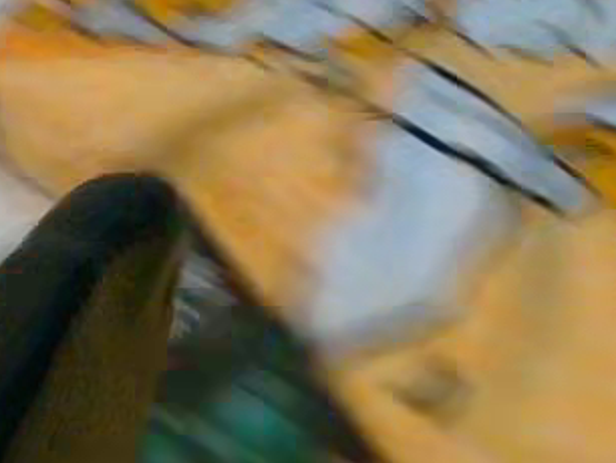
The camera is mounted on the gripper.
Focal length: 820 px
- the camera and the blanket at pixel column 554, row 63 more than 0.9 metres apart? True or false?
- False.
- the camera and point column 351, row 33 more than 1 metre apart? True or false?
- False.
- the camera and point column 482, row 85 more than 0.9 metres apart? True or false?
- False.
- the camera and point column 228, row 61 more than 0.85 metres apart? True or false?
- False.
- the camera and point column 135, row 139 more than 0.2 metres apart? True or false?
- True.
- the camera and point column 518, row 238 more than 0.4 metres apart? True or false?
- False.
